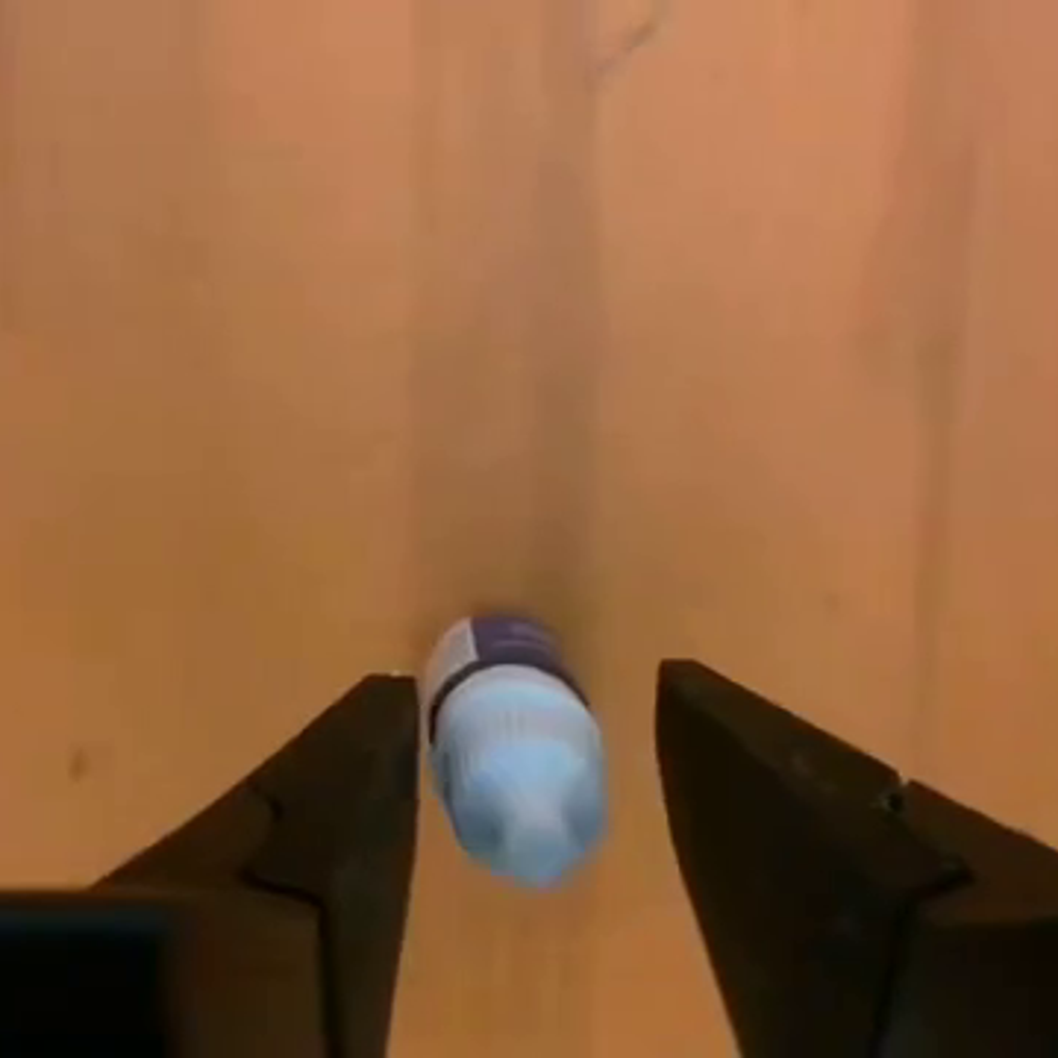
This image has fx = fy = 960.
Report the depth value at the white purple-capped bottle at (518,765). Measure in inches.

3.7

